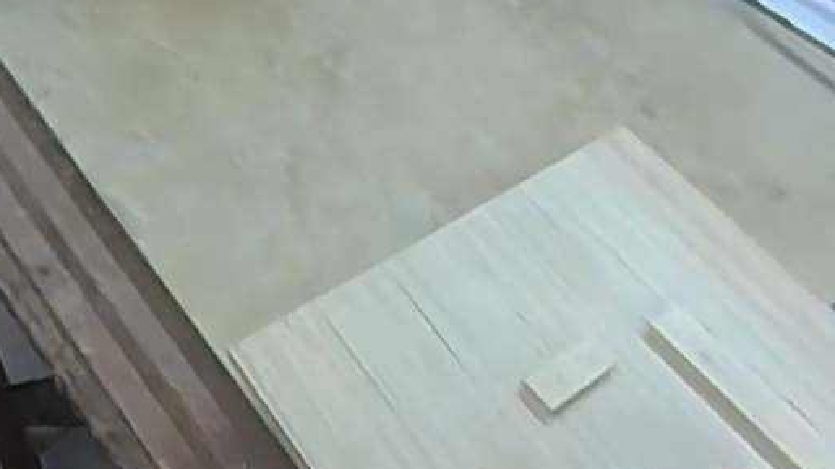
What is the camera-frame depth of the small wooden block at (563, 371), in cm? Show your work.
Edges: (532, 400), (606, 346)
True size parallel to the image plane: about 3.4 cm
Size in the image = sqrt((606 - 532)^2 + (400 - 346)^2) = 92 px
Focal length: about 990 px
Distance from the camera = focal length * true size / size in the image = 990 * 3.4 / 92 = 36.6 cm
